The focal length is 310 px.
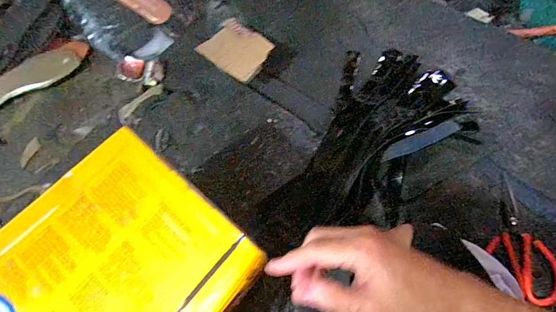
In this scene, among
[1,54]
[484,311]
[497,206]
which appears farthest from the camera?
[1,54]

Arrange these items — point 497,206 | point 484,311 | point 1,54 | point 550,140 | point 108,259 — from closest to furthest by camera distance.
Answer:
point 484,311 < point 108,259 < point 497,206 < point 550,140 < point 1,54

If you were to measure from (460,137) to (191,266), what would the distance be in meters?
0.554

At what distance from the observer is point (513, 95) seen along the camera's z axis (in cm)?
65.6

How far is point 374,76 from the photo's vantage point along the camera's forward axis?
2.284 feet

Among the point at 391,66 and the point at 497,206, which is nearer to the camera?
the point at 497,206

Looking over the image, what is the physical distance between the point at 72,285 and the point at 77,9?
72.2cm

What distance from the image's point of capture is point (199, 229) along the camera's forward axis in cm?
33.6

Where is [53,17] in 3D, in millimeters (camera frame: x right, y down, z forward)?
(-562, -348, 797)

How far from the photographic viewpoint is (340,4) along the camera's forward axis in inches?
31.93

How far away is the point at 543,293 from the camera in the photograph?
486 mm

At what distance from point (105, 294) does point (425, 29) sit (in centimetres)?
81.5

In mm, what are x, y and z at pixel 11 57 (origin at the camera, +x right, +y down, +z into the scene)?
(-669, -248, 799)

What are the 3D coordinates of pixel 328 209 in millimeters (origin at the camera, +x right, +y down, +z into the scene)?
(92, 97, 566)

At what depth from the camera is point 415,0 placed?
2.616 feet

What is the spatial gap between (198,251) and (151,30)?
2.176ft

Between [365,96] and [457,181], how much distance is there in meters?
0.247

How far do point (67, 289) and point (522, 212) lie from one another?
2.239 ft

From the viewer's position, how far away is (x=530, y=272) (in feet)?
1.639

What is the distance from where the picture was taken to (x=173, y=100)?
68.8 centimetres

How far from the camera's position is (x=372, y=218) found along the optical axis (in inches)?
22.16

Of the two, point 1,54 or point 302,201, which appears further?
point 1,54
